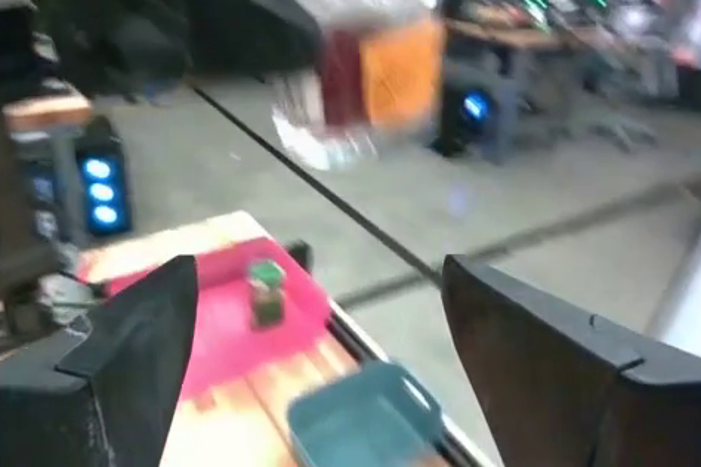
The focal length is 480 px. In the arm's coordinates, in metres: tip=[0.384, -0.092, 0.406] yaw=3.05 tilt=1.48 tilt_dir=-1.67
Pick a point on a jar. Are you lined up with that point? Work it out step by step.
Jar: pixel (358, 104)
Going straight down, the gripper lands: below the picture
Error right in the picture ~ 0.006 m
Error up in the picture ~ 0.020 m
Picture right, in the arm's axes = (cos(yaw), sin(yaw)) = (cos(3.05), sin(3.05)) = (-0.996, 0.091)
Picture up, in the arm's axes = (-sin(yaw), cos(yaw)) = (-0.091, -0.996)
Move = error right * picture right + error up * picture up = 0.006 * (-0.996, 0.091) + 0.020 * (-0.091, -0.996) = (-0.008, -0.019) m
Goal = tip + move = (0.384, -0.092) + (-0.008, -0.019) = (0.376, -0.111) m
Length of the move = sqrt((-0.008)**2 + (-0.019)**2) = 0.021 m
Lined up (within 0.02 m)? 0.021 >= 0.02, so no
